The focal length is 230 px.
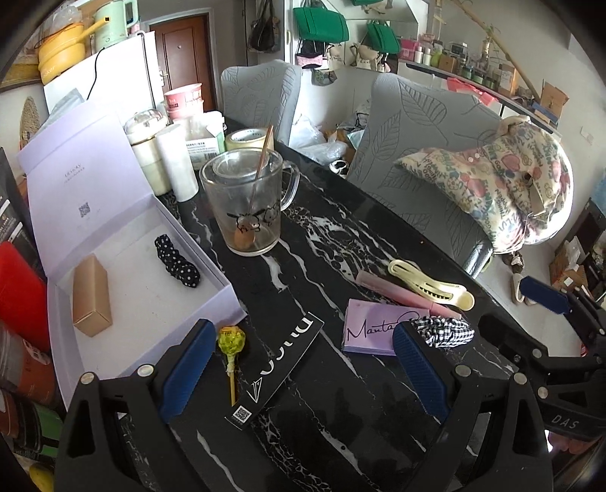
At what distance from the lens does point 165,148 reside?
28.5 centimetres

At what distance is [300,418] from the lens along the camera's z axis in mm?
166

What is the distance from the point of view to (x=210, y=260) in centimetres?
20.4

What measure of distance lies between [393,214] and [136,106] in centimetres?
100.6

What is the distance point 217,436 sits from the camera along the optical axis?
0.149 meters

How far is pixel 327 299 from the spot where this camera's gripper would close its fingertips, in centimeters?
11.8

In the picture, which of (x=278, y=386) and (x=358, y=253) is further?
(x=358, y=253)

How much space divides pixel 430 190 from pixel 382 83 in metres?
0.278

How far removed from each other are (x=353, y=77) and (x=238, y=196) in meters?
2.325

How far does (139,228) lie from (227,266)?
169mm

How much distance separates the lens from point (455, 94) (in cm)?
34.2

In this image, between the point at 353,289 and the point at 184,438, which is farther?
the point at 353,289

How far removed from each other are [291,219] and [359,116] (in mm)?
1833

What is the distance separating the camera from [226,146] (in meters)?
0.424

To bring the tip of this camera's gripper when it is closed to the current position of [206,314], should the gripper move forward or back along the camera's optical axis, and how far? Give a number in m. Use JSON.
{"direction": "forward", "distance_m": 0.051}

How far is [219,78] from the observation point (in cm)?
255.2

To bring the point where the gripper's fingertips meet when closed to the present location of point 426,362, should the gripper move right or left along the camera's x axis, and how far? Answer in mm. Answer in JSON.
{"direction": "right", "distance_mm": 49}

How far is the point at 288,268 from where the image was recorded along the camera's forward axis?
0.890 feet

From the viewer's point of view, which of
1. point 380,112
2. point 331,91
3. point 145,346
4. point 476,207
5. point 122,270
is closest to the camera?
point 145,346

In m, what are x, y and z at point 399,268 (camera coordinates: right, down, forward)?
(0.113, 0.014, 0.253)

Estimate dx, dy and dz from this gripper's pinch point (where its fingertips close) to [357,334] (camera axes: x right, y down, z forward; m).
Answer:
(0.051, 0.037, 0.072)

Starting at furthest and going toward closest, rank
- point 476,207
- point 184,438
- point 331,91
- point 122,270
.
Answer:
point 331,91 → point 476,207 → point 122,270 → point 184,438

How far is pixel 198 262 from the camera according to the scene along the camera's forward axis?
9.57 inches

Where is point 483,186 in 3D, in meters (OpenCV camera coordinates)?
(0.302, -0.116, 0.286)

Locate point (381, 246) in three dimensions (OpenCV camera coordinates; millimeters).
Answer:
(106, -13, 296)

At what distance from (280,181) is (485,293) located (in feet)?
0.995

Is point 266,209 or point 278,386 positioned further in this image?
point 266,209
